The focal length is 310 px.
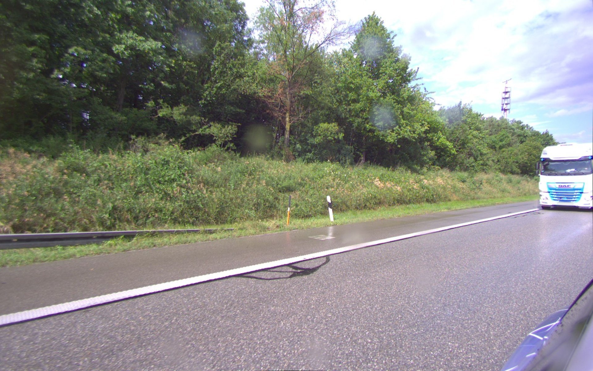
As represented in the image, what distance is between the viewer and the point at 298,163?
19733 mm

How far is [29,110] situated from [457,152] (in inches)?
1524

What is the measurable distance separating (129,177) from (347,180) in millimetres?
12261

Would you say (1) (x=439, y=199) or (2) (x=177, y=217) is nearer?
(2) (x=177, y=217)

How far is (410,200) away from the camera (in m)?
20.8

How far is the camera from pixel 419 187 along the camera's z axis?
2243 cm

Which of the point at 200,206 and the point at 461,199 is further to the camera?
the point at 461,199

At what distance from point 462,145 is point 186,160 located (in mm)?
33745

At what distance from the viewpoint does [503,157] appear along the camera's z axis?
54.4 meters

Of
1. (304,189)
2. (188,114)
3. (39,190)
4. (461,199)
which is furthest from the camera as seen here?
(461,199)

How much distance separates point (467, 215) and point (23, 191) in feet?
54.0

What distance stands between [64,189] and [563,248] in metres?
13.4

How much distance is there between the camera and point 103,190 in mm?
9785

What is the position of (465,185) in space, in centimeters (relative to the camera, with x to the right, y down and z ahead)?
(1596, 32, 2823)

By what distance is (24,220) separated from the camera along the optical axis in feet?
26.9

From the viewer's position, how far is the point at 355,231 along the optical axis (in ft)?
30.6

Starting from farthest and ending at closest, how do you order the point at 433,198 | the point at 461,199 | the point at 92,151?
the point at 461,199, the point at 433,198, the point at 92,151

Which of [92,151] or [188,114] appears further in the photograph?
[188,114]

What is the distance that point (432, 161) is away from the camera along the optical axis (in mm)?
34296

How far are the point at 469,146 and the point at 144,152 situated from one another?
119 feet

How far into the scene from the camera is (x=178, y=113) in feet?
47.5

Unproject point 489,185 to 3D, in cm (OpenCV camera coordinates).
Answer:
(2158, 36, 3357)

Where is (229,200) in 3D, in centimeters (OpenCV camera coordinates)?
(-258, 71, 1254)
